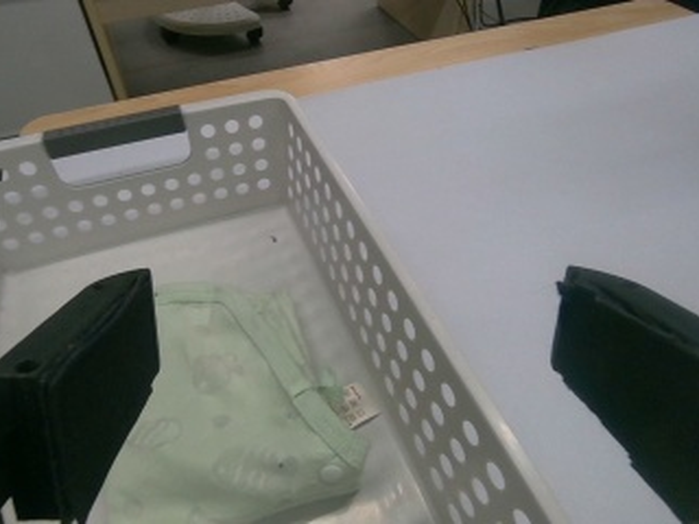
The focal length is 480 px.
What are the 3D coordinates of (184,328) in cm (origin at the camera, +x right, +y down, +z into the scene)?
(-8.6, 3.5, 24.0)

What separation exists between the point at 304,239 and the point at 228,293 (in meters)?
0.070

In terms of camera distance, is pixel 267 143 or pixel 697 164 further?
pixel 697 164

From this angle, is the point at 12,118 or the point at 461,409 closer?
the point at 461,409

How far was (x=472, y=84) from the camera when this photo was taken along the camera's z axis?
0.458 m

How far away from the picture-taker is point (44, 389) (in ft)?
0.189

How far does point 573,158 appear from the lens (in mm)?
386

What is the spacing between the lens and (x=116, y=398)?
0.075 meters

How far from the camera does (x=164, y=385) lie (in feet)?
0.727

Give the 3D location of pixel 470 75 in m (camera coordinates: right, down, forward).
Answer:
(0.116, -0.181, 0.470)

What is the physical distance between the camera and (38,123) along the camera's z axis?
426mm

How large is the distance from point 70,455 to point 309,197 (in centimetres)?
22.7

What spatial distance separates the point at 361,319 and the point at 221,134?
141 mm

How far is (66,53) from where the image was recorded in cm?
116.6

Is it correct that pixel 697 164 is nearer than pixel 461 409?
No

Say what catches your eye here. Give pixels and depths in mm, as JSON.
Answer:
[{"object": "white basket", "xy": [409, 317], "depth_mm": 190}]

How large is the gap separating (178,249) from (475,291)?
0.189 metres

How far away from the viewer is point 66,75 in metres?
1.201
